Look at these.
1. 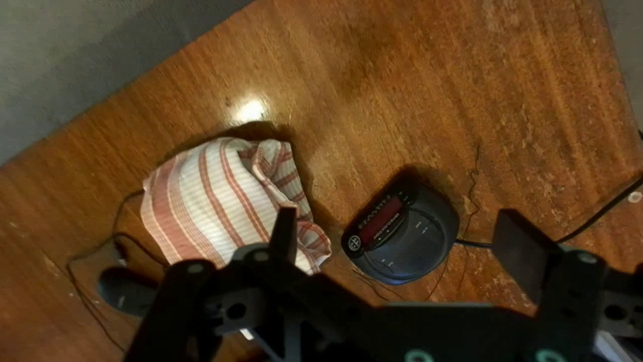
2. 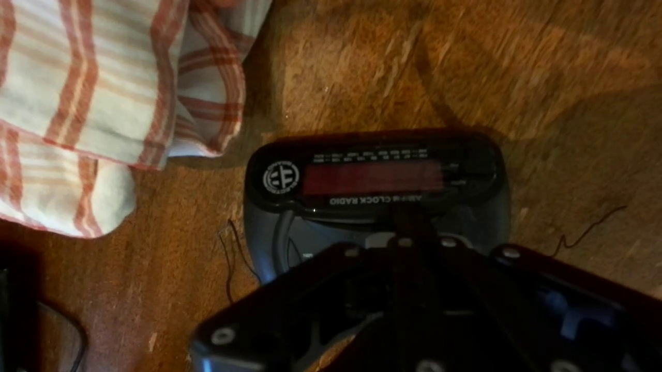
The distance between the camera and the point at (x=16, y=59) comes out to 4.9 inches.
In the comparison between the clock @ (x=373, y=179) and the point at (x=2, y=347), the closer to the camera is the clock @ (x=373, y=179).
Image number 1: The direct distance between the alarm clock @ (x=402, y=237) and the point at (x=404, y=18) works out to 9.5 inches.
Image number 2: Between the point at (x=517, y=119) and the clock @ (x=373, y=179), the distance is 3.4 inches.
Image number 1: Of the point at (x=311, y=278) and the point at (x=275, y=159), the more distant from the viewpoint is the point at (x=275, y=159).
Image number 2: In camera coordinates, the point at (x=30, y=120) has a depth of 5.0 inches.
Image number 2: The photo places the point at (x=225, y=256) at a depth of 9.8 inches.
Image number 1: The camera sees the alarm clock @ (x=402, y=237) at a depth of 16.9 inches.
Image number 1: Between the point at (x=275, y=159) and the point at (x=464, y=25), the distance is 9.8 inches.
